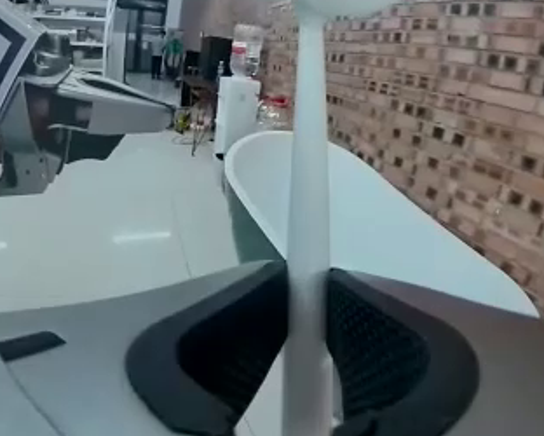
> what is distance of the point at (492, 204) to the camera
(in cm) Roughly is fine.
74
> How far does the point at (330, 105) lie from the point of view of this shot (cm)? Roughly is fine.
140
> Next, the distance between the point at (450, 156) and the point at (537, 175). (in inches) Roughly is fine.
13
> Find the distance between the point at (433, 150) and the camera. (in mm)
899
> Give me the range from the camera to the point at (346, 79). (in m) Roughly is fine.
1.24
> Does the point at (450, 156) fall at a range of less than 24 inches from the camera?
no
